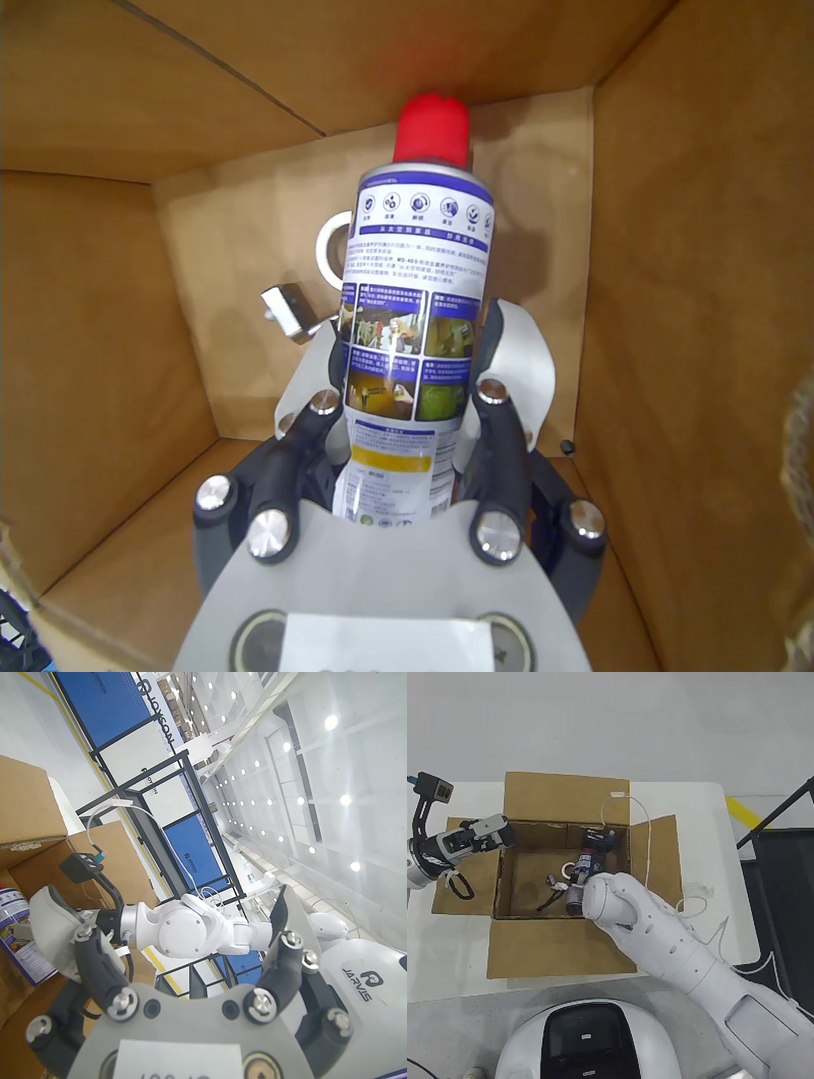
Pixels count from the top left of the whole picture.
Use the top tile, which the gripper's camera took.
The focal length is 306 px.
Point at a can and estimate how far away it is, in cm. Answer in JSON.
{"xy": [417, 255], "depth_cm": 10.6}
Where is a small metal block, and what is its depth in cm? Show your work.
Pixel: (287, 313)
Edge pixels: (276, 321), (309, 302)
Size in pixels = √((309 - 276)² + (321 - 302)²) = 38 px
Real size ≈ 2.5 cm
Depth = focal length × real size / size in pixels = 306 × 2.5 / 38 = 20.1 cm
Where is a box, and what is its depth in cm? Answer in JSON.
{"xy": [96, 305], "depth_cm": 17.7}
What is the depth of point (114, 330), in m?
0.188
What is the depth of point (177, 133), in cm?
14.5
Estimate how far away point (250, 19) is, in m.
0.084
